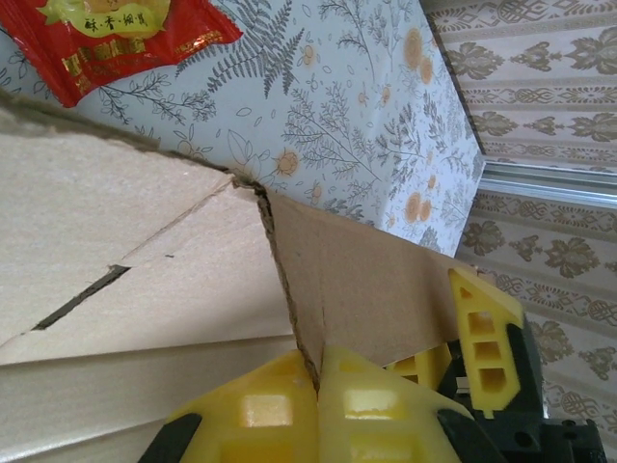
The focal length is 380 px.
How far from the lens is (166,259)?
190 millimetres

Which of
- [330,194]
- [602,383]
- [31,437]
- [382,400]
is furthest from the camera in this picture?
[602,383]

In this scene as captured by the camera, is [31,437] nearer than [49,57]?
No

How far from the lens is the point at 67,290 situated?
0.542ft

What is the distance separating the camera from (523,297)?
613mm

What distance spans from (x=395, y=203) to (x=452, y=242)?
232 millimetres

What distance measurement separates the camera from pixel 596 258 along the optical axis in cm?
57.8

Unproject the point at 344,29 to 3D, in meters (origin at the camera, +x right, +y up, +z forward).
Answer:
(0.027, 0.165, 0.304)

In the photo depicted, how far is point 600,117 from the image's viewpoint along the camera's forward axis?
0.466m

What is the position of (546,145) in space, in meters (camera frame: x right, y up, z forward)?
(0.356, 0.132, 0.566)

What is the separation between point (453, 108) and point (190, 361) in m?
0.447

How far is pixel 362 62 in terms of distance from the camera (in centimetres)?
33.0

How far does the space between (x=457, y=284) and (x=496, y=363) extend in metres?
0.036

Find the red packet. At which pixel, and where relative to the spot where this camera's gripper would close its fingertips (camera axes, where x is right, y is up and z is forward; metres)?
(117,40), offset (-0.088, 0.119, 0.070)

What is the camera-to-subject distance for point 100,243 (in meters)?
0.161

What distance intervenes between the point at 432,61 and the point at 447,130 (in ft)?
0.349

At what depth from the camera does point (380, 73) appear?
1.167ft

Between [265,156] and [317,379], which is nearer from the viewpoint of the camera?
[317,379]
